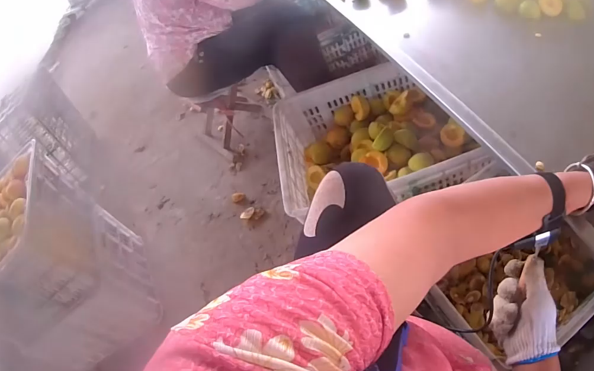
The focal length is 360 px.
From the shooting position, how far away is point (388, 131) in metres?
0.791

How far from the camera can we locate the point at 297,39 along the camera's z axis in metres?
1.002

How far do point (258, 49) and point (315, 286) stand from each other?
0.869 m

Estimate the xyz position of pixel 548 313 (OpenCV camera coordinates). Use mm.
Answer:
(284, 168, 337)

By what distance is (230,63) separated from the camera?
96.3cm

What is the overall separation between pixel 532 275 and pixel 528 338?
0.085 m

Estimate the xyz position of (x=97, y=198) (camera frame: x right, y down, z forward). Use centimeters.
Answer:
(-83.0, 8.0, 132.8)

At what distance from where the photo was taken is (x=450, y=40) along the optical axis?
70.1cm

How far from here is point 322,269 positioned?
23.1cm

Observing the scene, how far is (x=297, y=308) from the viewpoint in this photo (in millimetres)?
193

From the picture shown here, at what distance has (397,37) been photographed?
74.9 cm

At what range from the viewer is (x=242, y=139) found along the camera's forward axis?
1.254m

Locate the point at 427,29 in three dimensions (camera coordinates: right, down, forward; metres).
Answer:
(0.294, -0.366, 0.750)

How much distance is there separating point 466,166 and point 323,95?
43.3 cm

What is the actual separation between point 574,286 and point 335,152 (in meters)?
0.702

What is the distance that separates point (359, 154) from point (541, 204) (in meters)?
0.523

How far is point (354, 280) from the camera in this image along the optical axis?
230mm
